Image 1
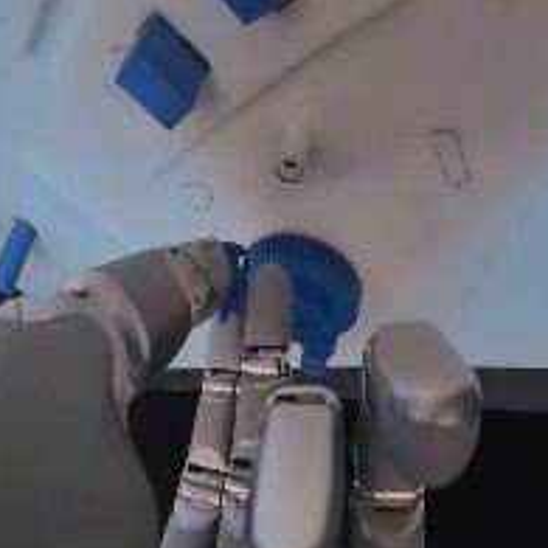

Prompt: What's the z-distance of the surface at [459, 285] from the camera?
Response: 171 millimetres

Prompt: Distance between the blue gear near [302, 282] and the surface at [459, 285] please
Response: 72 millimetres

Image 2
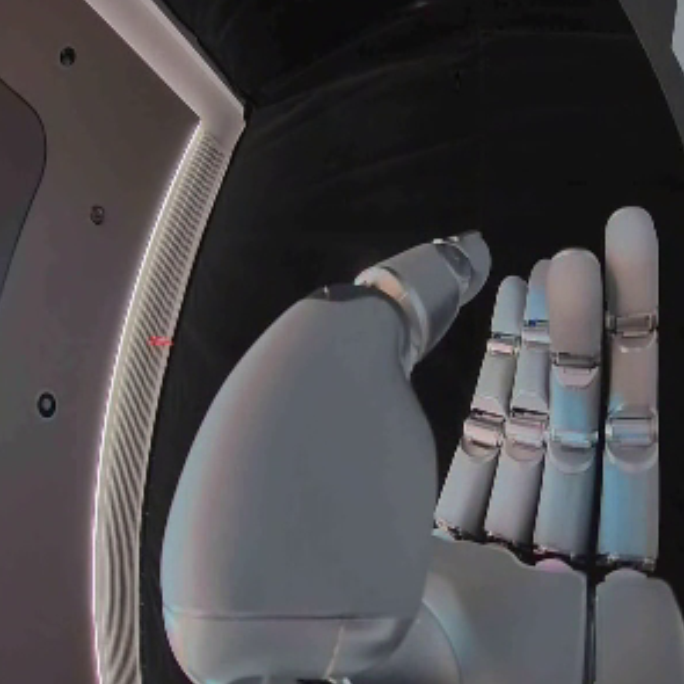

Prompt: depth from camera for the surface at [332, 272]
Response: 944 millimetres

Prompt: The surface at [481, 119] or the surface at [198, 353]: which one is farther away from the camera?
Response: the surface at [198, 353]

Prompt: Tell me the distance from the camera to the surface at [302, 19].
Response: 1232 millimetres

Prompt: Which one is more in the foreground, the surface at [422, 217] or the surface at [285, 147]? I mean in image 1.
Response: the surface at [285, 147]

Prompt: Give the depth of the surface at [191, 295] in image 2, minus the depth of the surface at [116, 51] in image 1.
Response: 1339 millimetres

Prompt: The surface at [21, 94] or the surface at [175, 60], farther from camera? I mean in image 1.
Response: the surface at [21, 94]

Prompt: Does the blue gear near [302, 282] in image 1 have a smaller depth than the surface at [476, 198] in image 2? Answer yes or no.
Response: yes

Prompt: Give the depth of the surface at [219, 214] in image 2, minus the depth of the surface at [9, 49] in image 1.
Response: 1357 millimetres

